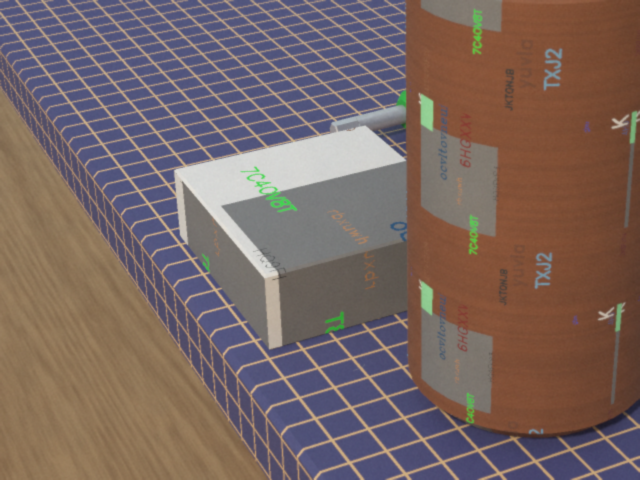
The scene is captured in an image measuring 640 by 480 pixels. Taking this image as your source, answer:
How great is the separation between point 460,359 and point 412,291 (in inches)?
0.99

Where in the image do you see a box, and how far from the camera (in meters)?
[302,232], 0.469 meters

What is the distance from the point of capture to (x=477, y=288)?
39.2cm

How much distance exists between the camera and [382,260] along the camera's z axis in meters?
0.463

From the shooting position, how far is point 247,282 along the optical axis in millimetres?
464

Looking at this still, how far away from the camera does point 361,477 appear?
40.5 cm

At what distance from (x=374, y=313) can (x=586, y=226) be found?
0.362 ft

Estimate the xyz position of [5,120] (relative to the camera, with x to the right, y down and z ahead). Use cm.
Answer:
(-49.9, -19.0, 233.1)

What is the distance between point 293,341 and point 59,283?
1.463 metres

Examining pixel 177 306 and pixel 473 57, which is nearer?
pixel 473 57

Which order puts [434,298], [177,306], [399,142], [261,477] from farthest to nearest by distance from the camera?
[261,477] > [399,142] > [177,306] > [434,298]

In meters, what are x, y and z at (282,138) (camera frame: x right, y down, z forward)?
(-0.015, -0.041, 0.593)

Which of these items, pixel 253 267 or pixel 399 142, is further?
pixel 399 142

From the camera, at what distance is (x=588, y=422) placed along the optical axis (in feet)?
1.346

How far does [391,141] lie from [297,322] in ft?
0.484

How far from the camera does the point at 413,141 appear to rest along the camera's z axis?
1.290 feet

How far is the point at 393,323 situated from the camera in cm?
47.2

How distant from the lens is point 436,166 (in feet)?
1.261
